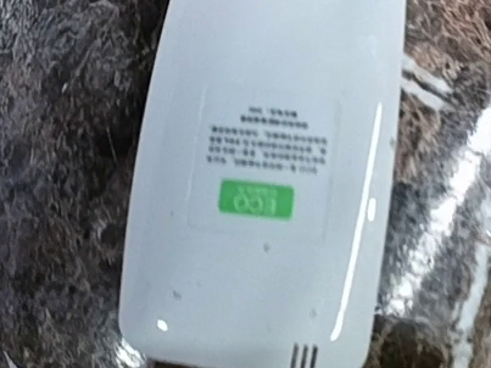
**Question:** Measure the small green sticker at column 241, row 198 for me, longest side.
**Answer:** 1.5 cm

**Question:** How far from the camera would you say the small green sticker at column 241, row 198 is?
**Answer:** 8.3 cm

